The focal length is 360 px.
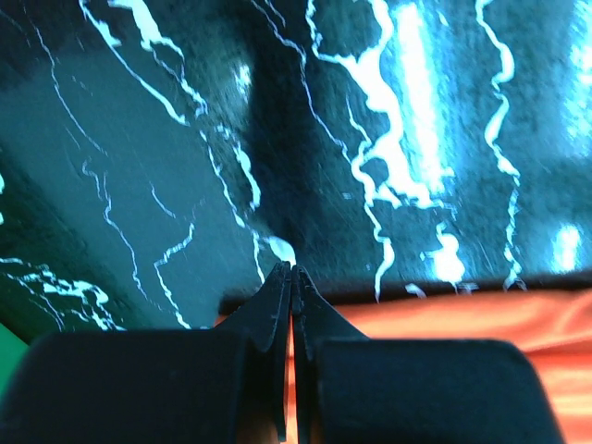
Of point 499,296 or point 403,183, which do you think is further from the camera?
point 499,296

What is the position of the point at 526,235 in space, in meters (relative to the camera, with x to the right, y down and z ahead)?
(0.094, 0.004, 0.147)

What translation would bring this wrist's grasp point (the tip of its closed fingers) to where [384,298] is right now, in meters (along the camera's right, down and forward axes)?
(0.043, 0.015, 0.023)

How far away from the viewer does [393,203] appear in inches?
5.52

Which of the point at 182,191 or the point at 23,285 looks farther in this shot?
the point at 23,285

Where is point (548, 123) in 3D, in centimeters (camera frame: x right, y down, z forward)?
(8.4, -3.4, 11.9)

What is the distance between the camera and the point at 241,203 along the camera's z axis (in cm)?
14.3

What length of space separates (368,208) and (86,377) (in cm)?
12.2

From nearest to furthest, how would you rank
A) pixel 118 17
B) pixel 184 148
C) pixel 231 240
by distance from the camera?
pixel 118 17 → pixel 184 148 → pixel 231 240

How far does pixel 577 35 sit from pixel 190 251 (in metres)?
0.155

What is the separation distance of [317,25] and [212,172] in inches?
2.44

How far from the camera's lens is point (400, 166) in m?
0.131

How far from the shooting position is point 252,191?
0.456 ft

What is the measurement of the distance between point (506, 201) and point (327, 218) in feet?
0.226

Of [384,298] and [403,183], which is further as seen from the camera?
[384,298]

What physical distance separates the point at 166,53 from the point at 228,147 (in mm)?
35

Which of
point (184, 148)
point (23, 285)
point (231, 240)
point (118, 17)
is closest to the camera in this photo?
point (118, 17)

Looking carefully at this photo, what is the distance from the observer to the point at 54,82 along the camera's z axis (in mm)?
117

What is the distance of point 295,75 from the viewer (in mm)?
113

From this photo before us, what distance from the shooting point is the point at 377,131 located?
0.123 m

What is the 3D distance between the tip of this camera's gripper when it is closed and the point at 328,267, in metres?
0.020

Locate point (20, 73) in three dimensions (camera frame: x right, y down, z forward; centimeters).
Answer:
(-9.0, -4.9, 11.6)

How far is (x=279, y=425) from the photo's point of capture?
0.075 metres

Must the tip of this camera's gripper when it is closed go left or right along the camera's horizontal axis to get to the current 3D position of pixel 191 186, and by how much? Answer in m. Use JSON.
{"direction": "left", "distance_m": 0.039}

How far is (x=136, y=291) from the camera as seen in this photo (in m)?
0.176

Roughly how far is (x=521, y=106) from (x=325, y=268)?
0.313 ft

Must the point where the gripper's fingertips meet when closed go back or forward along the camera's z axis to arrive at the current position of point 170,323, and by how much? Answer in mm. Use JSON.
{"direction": "forward", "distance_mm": 40}
